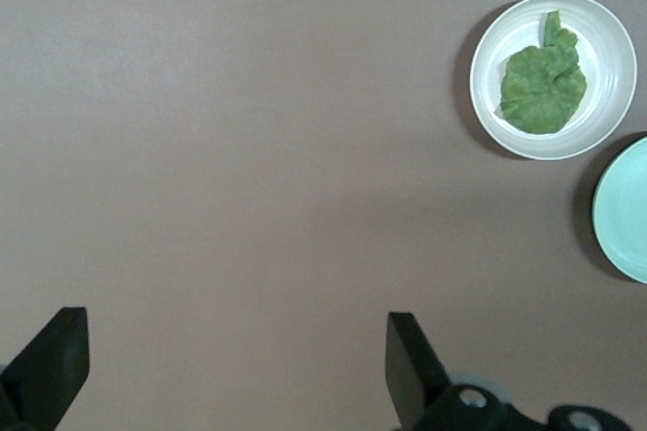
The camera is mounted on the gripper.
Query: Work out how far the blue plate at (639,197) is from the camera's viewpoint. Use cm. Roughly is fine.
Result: The camera is 63 cm from the blue plate at (639,197).
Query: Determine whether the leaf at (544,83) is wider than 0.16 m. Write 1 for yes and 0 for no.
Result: 0
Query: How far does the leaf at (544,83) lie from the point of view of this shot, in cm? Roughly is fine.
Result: It's roughly 61 cm from the lens.
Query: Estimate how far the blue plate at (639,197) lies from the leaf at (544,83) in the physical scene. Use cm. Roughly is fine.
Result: 19 cm or so.
